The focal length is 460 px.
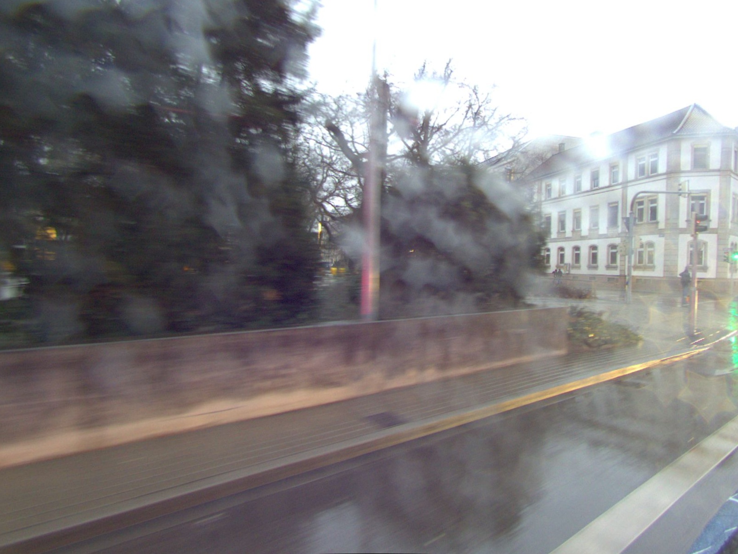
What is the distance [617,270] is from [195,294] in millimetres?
44928

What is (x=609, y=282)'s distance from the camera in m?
43.7

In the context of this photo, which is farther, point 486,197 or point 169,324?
point 486,197

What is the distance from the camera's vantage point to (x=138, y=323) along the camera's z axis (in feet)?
19.3

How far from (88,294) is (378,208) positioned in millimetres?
4893

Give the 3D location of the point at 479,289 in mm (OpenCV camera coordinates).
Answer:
(2029, 221, 8365)

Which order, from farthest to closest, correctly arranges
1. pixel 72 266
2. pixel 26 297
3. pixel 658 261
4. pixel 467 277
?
1. pixel 658 261
2. pixel 467 277
3. pixel 26 297
4. pixel 72 266

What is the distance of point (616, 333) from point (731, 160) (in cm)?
3608

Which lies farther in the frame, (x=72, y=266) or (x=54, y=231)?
(x=54, y=231)

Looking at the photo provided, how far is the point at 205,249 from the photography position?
5782 millimetres

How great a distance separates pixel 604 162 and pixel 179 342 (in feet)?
157

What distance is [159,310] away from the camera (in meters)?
5.55

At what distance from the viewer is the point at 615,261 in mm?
43346

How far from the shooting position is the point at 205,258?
575 cm

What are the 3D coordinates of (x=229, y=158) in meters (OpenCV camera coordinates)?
(-1.80, -1.48, 5.96)

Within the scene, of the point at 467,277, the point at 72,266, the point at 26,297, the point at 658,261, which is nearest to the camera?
the point at 72,266

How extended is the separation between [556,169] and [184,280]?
169 feet

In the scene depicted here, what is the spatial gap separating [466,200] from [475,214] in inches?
16.6

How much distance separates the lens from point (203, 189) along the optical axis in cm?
571

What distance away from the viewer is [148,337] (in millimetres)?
5528

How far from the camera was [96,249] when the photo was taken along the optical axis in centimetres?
510

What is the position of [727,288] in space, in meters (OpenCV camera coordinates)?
(27.96, 0.89, 35.21)

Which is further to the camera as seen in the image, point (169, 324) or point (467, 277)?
point (467, 277)
